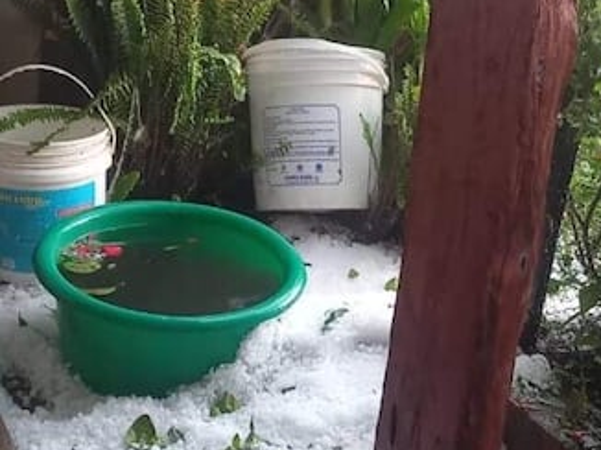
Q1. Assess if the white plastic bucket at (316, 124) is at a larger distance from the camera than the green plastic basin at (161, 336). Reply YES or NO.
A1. YES

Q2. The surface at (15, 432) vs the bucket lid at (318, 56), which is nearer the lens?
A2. surface at (15, 432)

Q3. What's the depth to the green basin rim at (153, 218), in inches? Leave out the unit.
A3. 144.5

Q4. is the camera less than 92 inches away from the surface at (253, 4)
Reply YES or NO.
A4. NO

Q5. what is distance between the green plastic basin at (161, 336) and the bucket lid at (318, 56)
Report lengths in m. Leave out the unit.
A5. 0.822

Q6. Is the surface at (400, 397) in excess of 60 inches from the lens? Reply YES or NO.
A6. YES

